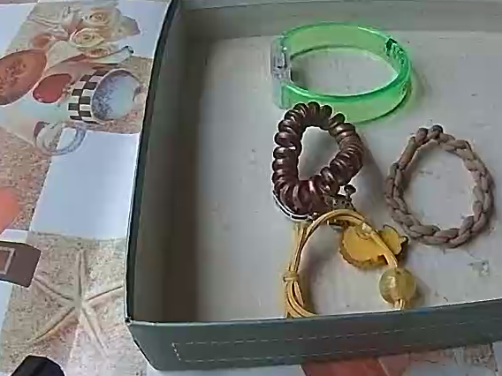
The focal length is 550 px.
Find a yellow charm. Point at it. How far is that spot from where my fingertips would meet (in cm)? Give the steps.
Where the fingertips would meet: at (292, 346), depth ≈ 13.1 cm
Yellow charm: at (363, 240), depth ≈ 21.0 cm
Forward = object depth - fingertip depth = 21.0 - 13.1 = 7.9 cm
Right of the fingertips ≈ 2.7 cm
Down from the fingertips ≈ -2.1 cm
Straight-line distance = √(forward² + right² + down²) = √(7.9² + 2.7² + (-2.1)²) = 8.6 cm
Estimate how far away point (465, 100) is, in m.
0.273
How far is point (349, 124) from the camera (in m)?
0.246
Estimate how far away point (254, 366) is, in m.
0.186
